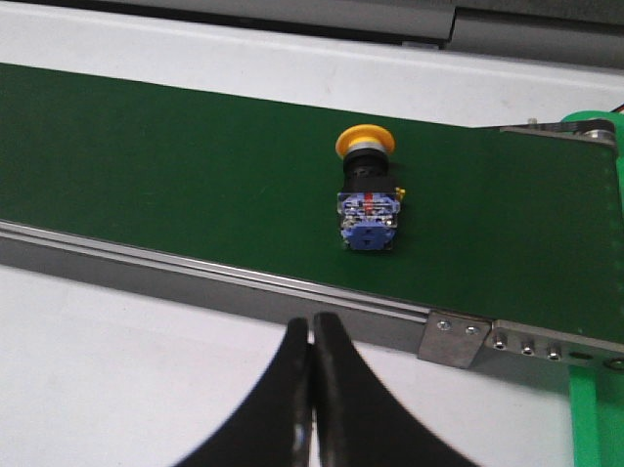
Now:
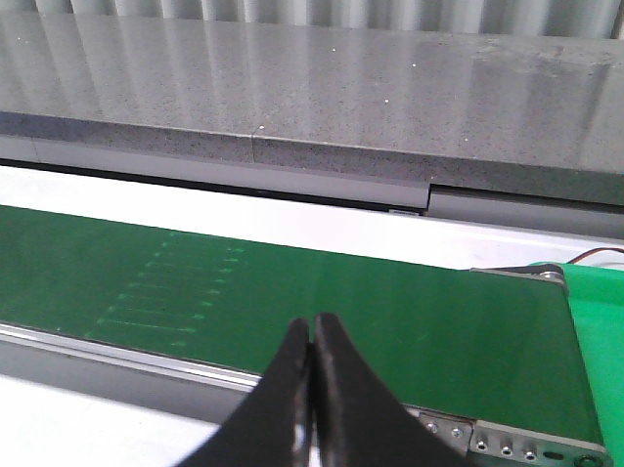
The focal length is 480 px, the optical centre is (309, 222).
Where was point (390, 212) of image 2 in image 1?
[404, 45]
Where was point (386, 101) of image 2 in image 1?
out of view
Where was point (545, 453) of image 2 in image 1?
[571, 354]
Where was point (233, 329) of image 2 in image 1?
[215, 212]
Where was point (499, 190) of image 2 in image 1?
[543, 15]
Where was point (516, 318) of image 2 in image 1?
[553, 193]
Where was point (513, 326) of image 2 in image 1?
[548, 203]
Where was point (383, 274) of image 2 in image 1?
[395, 137]
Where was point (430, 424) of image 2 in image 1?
[443, 322]
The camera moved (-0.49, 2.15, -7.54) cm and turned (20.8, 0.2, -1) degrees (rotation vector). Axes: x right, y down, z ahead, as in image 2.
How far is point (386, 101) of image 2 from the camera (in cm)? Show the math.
Same point in image 1: out of view, so can't triangulate
Estimated depth ≈ 69.8 cm
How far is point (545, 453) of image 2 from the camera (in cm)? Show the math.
Same point in image 1: (571, 354)
Lens distortion: small
Corrected for the turn = (571, 354) rotated by (-20.8, -0.2, 1) degrees = (616, 578)
Disparity in y = 578 − 453 = 125 px
Pixels from centre = 578 − 222 = 356 px
Depth = (focal length × move down − pixels from centre × move ahead) ÷ disparity = (480 × 2.15 − 356 × (-7.54)) ÷ 125 = (1032 − (-2684.24)) ÷ 125 = 3716.24 ÷ 125 = 29.7 cm
